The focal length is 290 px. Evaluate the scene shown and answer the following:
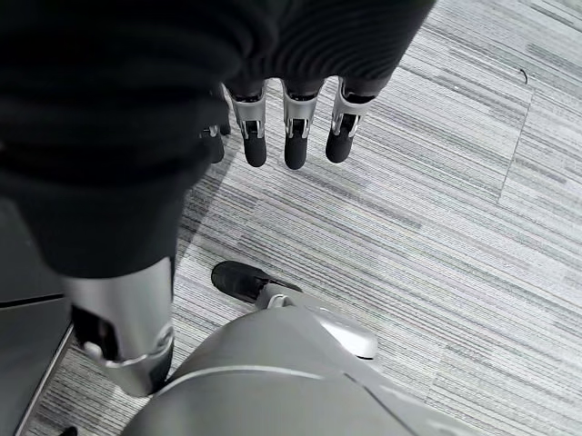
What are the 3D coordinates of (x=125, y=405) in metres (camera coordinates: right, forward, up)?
(-0.268, 0.509, -0.312)

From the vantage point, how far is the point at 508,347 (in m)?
0.55

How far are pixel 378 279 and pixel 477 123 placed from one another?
0.41 m

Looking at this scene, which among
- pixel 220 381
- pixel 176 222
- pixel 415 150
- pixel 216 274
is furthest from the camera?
pixel 415 150

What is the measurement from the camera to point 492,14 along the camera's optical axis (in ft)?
2.16

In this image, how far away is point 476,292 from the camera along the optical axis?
56.6 centimetres

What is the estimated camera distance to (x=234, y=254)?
556 mm

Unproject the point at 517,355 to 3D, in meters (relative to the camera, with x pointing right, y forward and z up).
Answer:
(0.464, 0.550, -0.242)

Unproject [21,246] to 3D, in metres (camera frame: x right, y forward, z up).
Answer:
(-0.197, 0.221, -0.013)

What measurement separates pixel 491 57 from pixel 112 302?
876 millimetres

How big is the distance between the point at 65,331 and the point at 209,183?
347 millimetres

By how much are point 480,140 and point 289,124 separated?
62.9 centimetres

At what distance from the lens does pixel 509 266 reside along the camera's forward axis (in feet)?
1.89

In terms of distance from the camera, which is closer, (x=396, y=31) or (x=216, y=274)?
(x=396, y=31)

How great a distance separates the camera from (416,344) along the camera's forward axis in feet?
1.80

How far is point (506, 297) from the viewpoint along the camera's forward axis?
0.57m

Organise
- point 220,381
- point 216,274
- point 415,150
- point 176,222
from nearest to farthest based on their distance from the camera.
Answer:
point 176,222 → point 220,381 → point 216,274 → point 415,150

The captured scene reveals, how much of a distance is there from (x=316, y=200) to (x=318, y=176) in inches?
1.96

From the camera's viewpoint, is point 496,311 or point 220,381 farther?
point 496,311

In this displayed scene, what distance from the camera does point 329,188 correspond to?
585 mm

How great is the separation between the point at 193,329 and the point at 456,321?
1.651 ft

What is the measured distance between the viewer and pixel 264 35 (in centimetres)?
6.6

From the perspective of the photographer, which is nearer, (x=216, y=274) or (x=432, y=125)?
(x=216, y=274)
